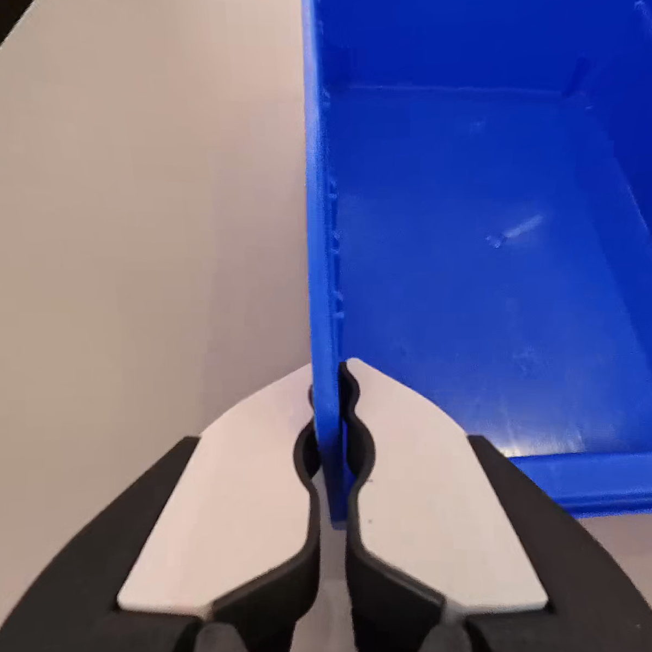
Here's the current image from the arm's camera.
<question>Distance of the surface at (x=153, y=255) from the lens? Answer in metres.</question>
<answer>0.239 m.</answer>
<question>How far is the empty blue bin at (x=496, y=225) from the surface at (x=421, y=438)? Answer in metres.</question>
<answer>0.199 m.</answer>
<question>Of the two, the surface at (x=596, y=117) and the surface at (x=186, y=202), which is closest to the camera?</question>
<answer>The surface at (x=186, y=202).</answer>
<question>When you look at this picture and think about how far things are from the camera, which would you say is nearer, the surface at (x=594, y=124) or the empty blue bin at (x=496, y=225)?</question>
<answer>The empty blue bin at (x=496, y=225).</answer>
<question>Are the camera and the pale table at (x=70, y=271) separated by more than 0.6 m? Yes or no?</question>
<answer>No.</answer>
